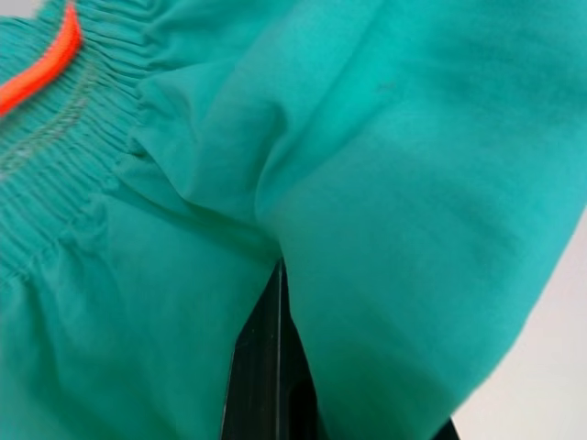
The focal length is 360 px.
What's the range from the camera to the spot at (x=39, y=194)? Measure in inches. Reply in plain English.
Looks like 4.2 in.
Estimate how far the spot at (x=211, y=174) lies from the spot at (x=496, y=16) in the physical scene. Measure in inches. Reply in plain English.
My estimate is 2.8 in.
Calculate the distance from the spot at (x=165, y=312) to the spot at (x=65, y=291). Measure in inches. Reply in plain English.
I get 1.3 in.
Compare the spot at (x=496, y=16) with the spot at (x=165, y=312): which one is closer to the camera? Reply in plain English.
Should be the spot at (x=496, y=16).
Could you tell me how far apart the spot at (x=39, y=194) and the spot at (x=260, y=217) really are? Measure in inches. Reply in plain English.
It's about 2.9 in.
